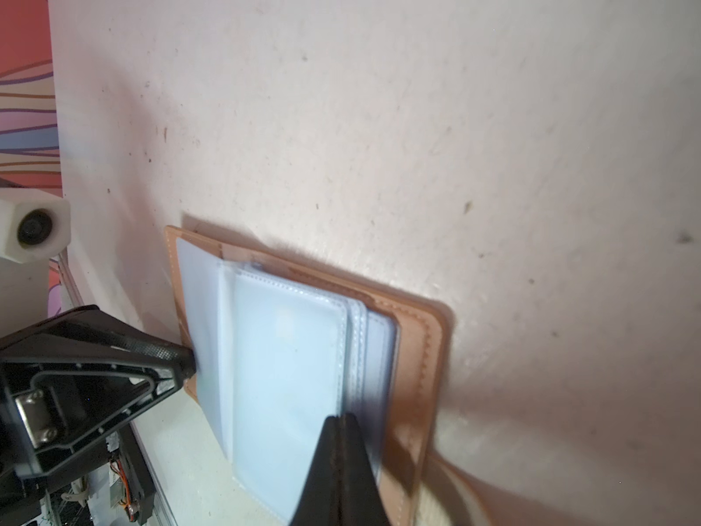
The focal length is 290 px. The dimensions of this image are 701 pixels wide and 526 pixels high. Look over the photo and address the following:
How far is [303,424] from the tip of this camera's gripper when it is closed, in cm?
2.2

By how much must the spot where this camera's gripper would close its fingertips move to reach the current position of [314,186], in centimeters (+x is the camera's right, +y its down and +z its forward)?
(-0.8, -7.4, 0.3)

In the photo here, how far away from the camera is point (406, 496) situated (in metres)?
0.092

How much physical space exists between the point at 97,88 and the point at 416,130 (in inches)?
11.20

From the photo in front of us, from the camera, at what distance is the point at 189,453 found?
21.4 cm

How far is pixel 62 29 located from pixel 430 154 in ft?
1.334

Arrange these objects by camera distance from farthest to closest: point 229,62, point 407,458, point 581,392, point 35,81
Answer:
point 35,81 → point 229,62 → point 407,458 → point 581,392

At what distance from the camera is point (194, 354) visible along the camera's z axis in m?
0.174

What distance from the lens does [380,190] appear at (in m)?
0.084

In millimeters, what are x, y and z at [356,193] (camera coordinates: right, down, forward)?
(1, -19, 88)

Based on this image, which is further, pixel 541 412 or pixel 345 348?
pixel 345 348

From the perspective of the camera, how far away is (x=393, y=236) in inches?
3.31

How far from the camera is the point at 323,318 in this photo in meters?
0.097

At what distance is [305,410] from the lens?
109 millimetres

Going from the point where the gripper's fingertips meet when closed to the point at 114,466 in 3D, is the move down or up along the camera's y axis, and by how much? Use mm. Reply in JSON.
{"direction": "down", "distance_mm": 155}

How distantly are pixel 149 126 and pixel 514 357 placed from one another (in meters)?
0.214

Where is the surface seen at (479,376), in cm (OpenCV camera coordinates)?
(3.3, 2.7, 7.7)

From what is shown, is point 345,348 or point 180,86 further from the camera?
point 180,86

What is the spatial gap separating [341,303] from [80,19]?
1.080ft

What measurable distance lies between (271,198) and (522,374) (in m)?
0.094

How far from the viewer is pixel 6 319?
0.525ft

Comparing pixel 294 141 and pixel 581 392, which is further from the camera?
pixel 294 141

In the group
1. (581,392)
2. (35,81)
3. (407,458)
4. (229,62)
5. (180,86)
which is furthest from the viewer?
(35,81)

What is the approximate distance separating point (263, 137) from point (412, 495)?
12.3 cm

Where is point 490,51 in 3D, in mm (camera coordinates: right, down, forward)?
(30, -42, 63)

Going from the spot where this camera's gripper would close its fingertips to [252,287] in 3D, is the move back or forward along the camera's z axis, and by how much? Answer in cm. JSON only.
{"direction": "forward", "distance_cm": 1.9}

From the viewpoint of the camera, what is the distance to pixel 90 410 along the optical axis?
0.169 metres
